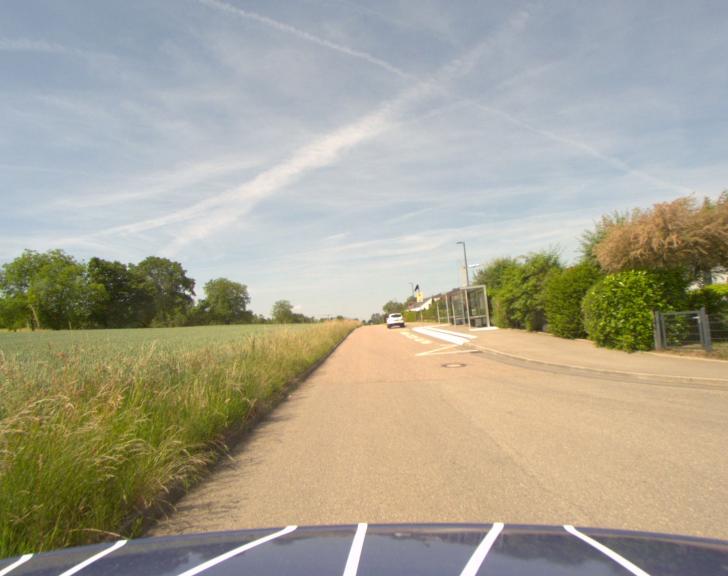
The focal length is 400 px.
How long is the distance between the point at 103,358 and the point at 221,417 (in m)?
6.28

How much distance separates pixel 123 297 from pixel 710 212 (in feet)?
262

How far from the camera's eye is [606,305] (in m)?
12.1

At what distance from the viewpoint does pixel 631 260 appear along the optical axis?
11.5 m

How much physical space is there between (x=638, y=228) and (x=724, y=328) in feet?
14.1

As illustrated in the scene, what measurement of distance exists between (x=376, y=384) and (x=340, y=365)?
4.50 m

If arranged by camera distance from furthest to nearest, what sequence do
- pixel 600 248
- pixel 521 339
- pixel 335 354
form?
pixel 335 354 → pixel 521 339 → pixel 600 248

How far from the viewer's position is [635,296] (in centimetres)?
1149

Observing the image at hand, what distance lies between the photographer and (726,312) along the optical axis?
1144 centimetres

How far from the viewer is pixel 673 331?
36.9ft

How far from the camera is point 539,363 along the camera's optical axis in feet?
37.6

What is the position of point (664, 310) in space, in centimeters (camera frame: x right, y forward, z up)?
(843, 1129, -66)

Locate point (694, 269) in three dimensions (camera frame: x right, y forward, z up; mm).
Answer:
(9820, 12086, 499)

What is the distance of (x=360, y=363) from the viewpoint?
14700 mm

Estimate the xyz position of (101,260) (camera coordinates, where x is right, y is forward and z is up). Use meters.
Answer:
(-45.01, 69.26, 4.41)

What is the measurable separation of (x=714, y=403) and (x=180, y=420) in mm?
8740

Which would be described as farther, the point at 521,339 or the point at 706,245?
the point at 521,339

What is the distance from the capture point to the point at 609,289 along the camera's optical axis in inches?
481

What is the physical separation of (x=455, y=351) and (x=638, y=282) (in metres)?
6.94

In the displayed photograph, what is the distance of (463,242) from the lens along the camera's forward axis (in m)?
29.4

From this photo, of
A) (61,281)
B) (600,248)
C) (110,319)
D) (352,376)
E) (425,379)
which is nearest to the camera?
(425,379)

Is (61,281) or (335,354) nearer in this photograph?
(335,354)
